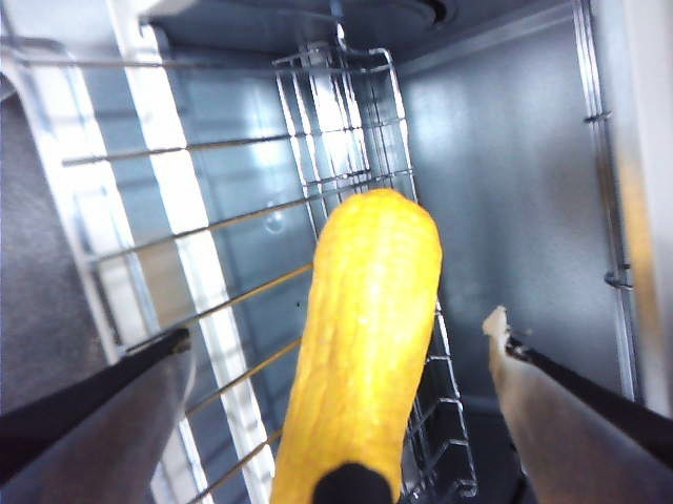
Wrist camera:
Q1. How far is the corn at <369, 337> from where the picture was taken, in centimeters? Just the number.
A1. 14.3

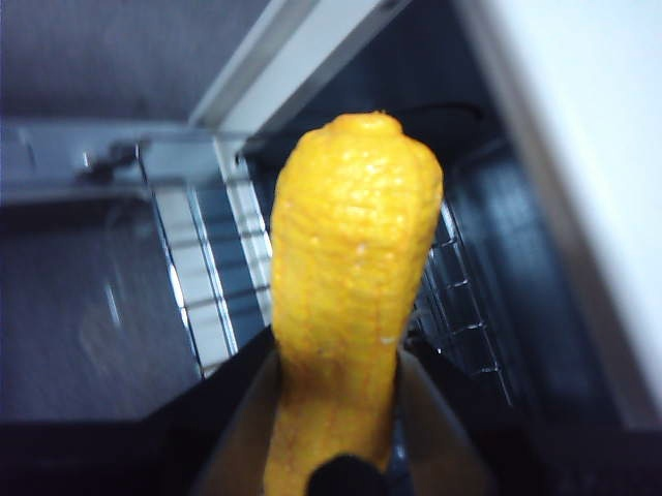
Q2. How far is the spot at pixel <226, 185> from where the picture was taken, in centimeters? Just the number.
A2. 23.8

